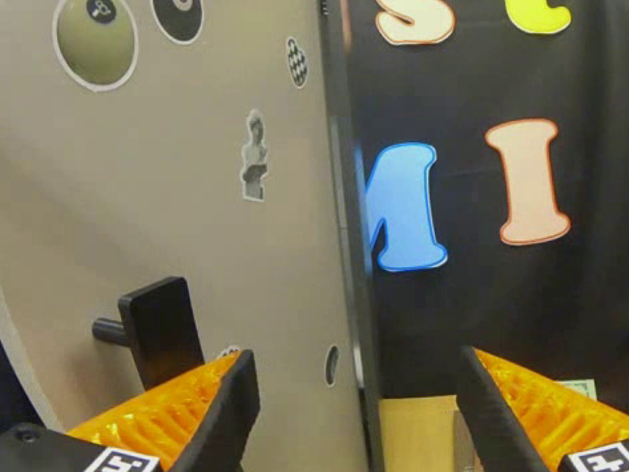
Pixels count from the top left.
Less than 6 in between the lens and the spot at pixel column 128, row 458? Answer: Yes.
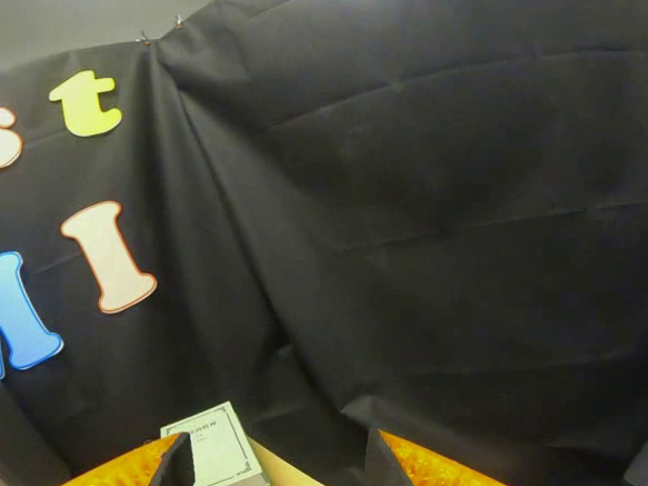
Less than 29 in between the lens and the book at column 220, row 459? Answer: Yes.
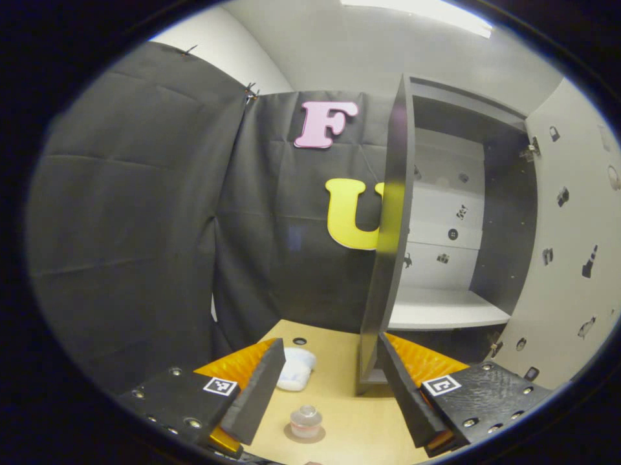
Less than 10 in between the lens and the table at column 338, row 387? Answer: No.
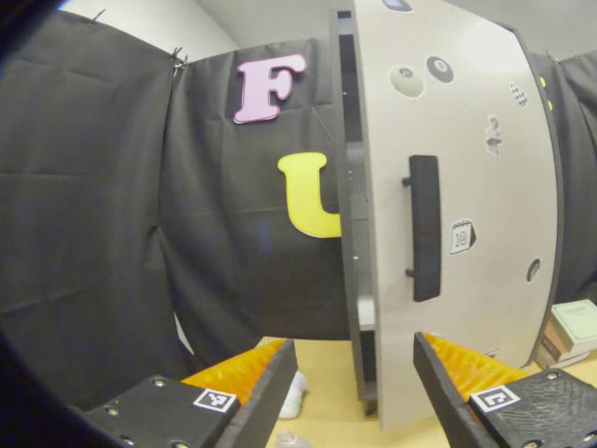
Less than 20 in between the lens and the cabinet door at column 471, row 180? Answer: Yes.
